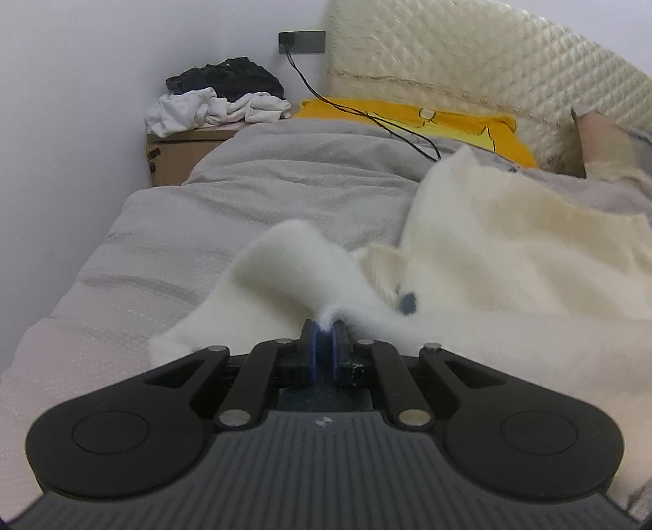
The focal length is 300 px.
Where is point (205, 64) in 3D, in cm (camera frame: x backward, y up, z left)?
(-94.3, 73.0, 45.9)

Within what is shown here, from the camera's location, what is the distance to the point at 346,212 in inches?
16.02

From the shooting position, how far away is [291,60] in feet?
3.432

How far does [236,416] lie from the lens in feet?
0.197

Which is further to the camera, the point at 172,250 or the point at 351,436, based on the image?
the point at 172,250

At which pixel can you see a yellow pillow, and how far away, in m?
(428, 118), 0.757 m

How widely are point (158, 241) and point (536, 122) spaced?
1.102m

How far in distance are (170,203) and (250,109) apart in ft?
1.907

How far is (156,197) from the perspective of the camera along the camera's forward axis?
38.7 cm

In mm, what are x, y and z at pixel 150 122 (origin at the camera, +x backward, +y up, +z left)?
(-796, 419, 557)

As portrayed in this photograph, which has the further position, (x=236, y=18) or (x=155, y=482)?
(x=236, y=18)

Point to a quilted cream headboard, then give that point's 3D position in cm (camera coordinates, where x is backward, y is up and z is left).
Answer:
[468, 61], at (-76.0, 62.3, -46.9)

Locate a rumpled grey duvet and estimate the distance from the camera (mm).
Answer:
(253,195), 437 mm

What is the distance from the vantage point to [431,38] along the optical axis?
76.3cm

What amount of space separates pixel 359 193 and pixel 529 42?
89.0cm

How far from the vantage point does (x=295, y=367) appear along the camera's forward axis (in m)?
0.089

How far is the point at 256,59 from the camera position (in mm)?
1060

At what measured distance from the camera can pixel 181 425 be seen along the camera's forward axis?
5.4 cm

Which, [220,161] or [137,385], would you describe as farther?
[220,161]

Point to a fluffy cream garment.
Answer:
(509, 261)

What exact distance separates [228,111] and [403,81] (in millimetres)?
576

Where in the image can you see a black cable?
(371, 118)
